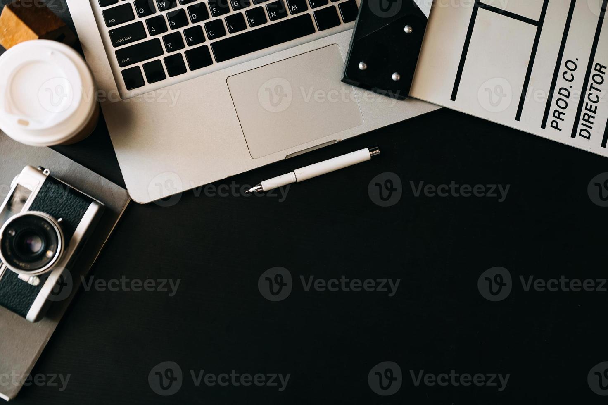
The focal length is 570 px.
What gripper opening do I need for the white pen?
1.1 cm

Give an estimate of the overall length of the shift key @ (139, 52).
4.1 cm

Length of the white pen (longest side)?
12.9 cm

